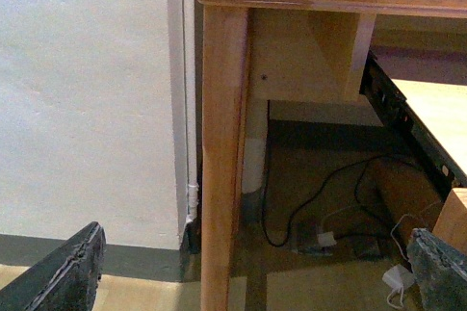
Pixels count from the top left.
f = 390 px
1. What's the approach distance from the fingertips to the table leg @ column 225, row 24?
27.4 centimeters
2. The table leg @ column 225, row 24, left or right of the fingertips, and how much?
left by 0.5 centimeters
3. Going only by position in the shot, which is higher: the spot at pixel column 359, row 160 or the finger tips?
the spot at pixel column 359, row 160
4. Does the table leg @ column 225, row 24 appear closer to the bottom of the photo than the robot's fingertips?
no
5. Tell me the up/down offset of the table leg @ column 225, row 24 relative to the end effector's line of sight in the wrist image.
up by 0.3 centimeters
